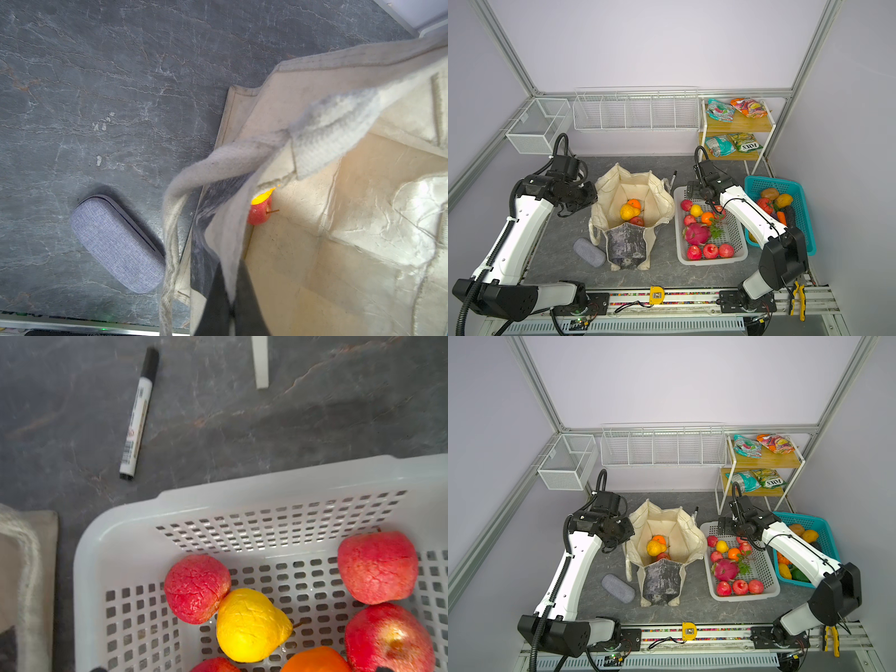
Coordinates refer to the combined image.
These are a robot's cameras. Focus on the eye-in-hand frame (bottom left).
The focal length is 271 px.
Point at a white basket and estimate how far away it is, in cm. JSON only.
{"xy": [288, 481], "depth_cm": 16.0}
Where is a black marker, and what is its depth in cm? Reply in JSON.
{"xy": [138, 413], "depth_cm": 28.5}
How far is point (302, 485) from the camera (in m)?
0.16
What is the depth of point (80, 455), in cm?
30.6
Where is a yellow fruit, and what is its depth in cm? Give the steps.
Pixel: (249, 625)
Edge pixels: (222, 601), (272, 651)
Size in the image = √((272 − 222)² + (651 − 601)²) = 71 px
Actual size ≈ 5.2 cm
Depth = focal length × actual size / size in the image = 271 × 5.2 / 71 = 19.8 cm
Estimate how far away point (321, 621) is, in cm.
24.6
